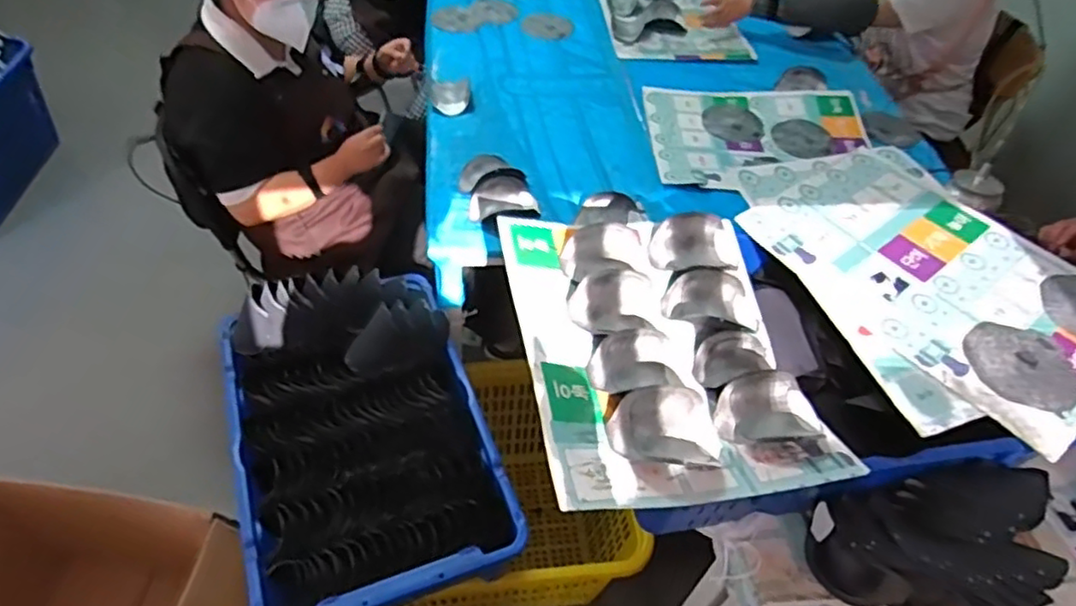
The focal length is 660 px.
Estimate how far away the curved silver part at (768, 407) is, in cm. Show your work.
Edges: (713, 416), (813, 408)
Actual span ≈ 13.0 cm
Span in pixels = √((813 - 713)² + (416 - 408)²) = 100 px
Depth = focal length × actual span / span in pixels = 660 × 13.0 / 100 = 85.8 cm
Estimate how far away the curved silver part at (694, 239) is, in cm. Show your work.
Edges: (648, 251), (738, 247)
Actual span ≈ 14.2 cm
Span in pixels = √((738 - 648)² + (251 - 247)²) = 90 px
Depth = focal length × actual span / span in pixels = 660 × 14.2 / 90 = 104.1 cm
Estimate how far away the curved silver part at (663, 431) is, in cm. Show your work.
Edges: (605, 431), (721, 442)
Actual span ≈ 13.9 cm
Span in pixels = √((721 - 605)² + (442 - 431)²) = 117 px
Depth = focal length × actual span / span in pixels = 660 × 13.9 / 117 = 78.4 cm
